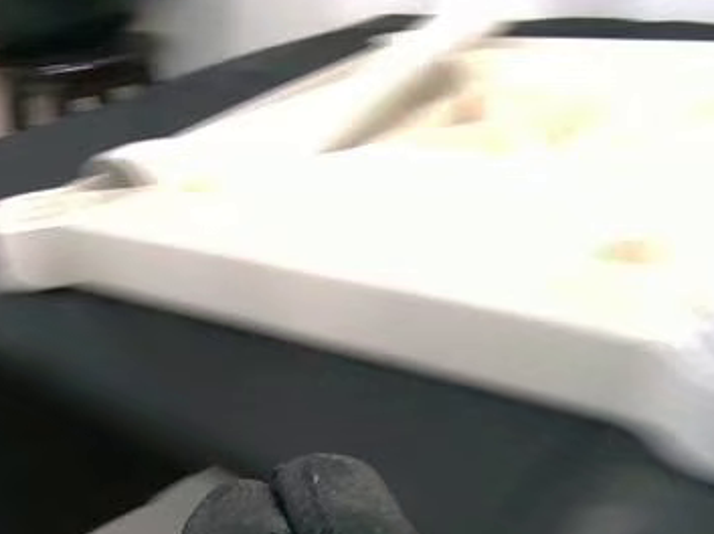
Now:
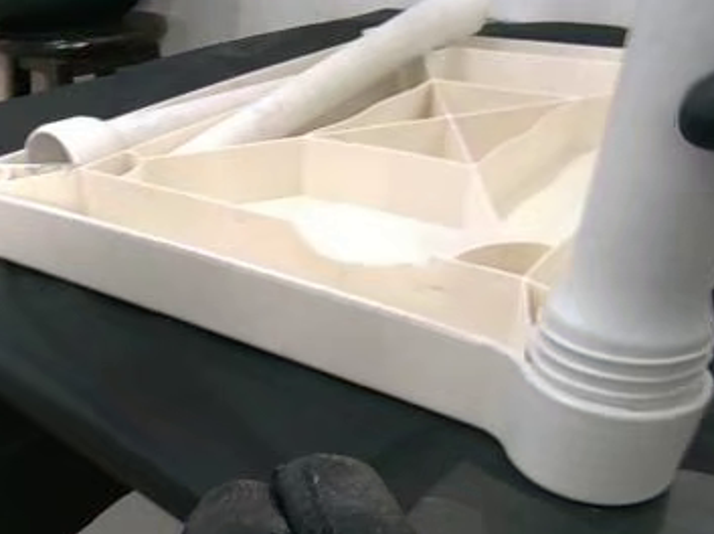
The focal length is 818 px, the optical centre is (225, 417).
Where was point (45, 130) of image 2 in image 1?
[115, 155]
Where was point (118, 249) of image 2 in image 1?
[221, 271]
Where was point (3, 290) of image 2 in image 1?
[92, 320]
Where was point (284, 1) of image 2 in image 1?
[279, 14]
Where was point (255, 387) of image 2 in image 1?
[382, 399]
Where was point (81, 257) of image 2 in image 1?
[178, 281]
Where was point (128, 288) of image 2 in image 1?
[230, 308]
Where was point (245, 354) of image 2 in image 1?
[363, 367]
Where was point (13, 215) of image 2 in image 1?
[101, 243]
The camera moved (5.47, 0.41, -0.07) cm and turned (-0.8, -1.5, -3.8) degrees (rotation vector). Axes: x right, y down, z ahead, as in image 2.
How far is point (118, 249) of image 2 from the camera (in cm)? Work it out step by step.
Same point in image 1: (221, 271)
Lens distortion: small
With the camera's turn undone = (221, 271) rotated by (0.8, 1.5, 3.8) degrees = (253, 260)
Shift in x = 253 - 118 = 135 px
Pixels from centre = 253 - 225 = 28 px
Depth = (focal length × move right - pixels from centre × move ahead) / shift = (818 × 5.47 - 28 × (-0.07)) / 135 = (4474.46 - (-1.96)) / 135 = 4476.42 / 135 = 33.2 cm
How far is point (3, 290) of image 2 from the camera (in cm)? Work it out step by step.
Same point in image 1: (92, 320)
Lens distortion: small
With the camera's turn undone = (92, 320) rotated by (0.8, 1.5, 3.8) degrees = (121, 301)
Shift in x = 121 - 3 = 118 px
Pixels from centre = 121 - 225 = -104 px
Depth = (focal length × move right - pixels from centre × move ahead) / shift = (818 × 5.47 - (-104) × (-0.07)) / 118 = (4474.46 - 7.28) / 118 = 4467.18 / 118 = 37.9 cm
